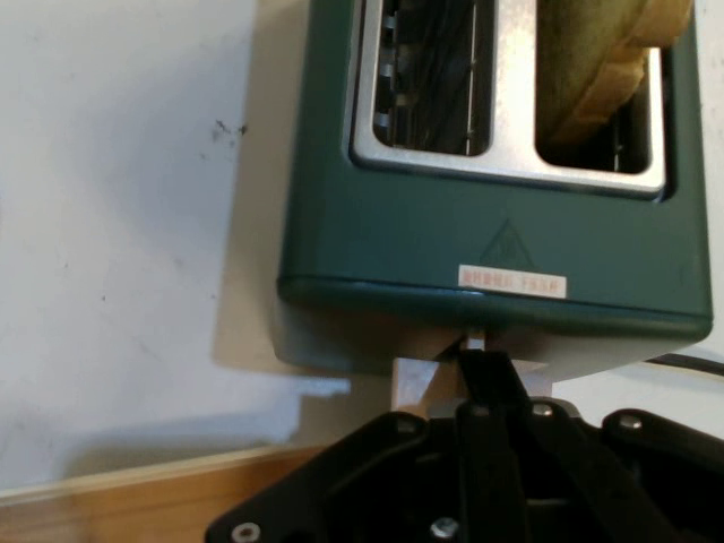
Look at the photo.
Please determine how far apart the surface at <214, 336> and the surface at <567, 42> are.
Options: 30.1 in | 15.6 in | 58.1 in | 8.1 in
8.1 in
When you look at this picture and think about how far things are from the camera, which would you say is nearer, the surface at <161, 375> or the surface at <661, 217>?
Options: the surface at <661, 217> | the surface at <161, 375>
the surface at <661, 217>
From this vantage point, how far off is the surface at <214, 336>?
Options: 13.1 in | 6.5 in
13.1 in
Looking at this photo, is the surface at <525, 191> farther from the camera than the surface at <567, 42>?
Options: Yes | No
No
